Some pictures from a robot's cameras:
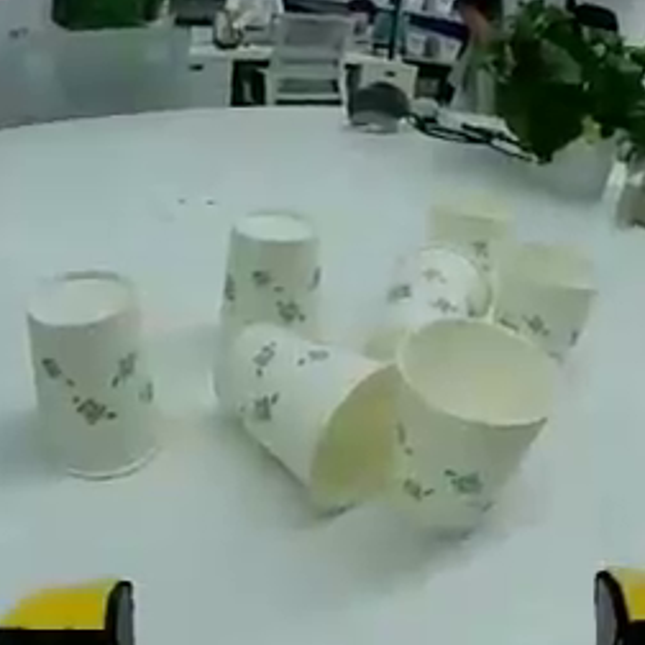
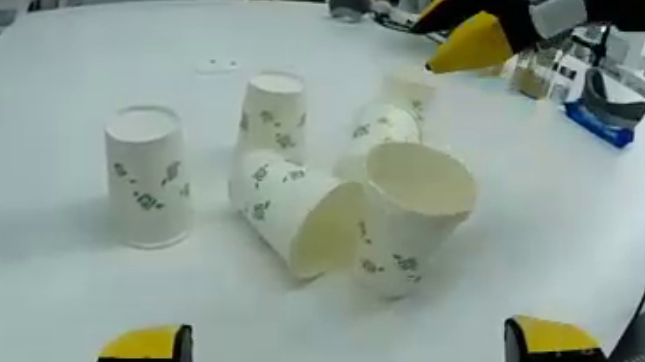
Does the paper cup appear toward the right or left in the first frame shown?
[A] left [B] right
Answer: [B]
